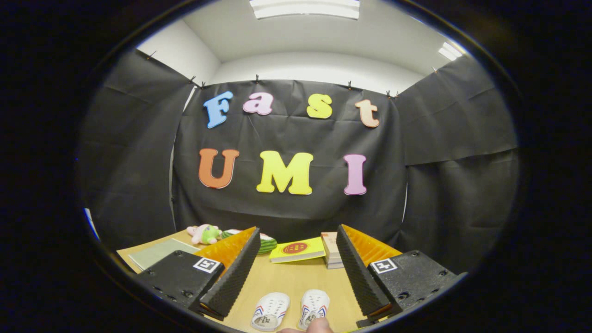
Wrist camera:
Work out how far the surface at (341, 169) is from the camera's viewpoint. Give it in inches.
It's roughly 36.1 in from the lens.
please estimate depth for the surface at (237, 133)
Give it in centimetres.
Looks like 93.4 cm.
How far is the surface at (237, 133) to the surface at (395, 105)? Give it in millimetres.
My estimate is 1245 mm.
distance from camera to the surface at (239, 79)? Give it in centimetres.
About 105.2 cm from the camera.
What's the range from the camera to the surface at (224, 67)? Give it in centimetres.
Approximately 110.8 cm.
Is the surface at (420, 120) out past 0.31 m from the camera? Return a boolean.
True
